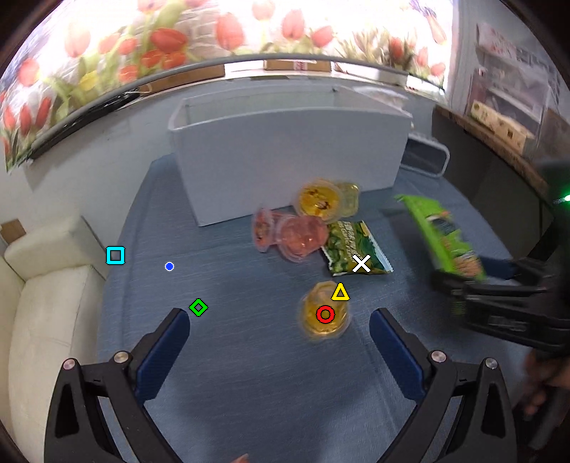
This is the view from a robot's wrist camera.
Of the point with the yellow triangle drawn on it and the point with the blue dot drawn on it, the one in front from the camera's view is the point with the yellow triangle drawn on it.
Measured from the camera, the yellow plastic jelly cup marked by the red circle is 16 centimetres away.
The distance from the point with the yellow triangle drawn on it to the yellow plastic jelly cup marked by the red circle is 2 centimetres.
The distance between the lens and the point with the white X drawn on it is 18 centimetres.
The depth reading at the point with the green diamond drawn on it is 18 centimetres.
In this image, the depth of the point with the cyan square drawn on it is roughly 22 centimetres.
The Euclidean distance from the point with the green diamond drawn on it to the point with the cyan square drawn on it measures 15 centimetres.
